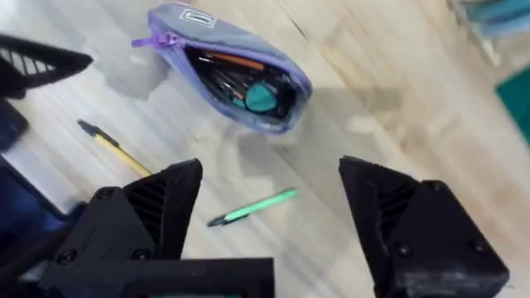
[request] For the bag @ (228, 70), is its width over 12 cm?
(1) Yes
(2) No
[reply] 2
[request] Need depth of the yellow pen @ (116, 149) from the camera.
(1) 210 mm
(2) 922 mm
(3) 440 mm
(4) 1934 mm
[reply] 3
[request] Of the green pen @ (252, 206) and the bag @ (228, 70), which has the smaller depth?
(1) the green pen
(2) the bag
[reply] 2
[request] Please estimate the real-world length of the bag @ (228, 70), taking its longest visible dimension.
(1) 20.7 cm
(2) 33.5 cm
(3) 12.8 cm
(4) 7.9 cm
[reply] 1
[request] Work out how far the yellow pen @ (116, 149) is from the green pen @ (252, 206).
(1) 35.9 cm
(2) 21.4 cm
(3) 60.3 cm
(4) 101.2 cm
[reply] 2
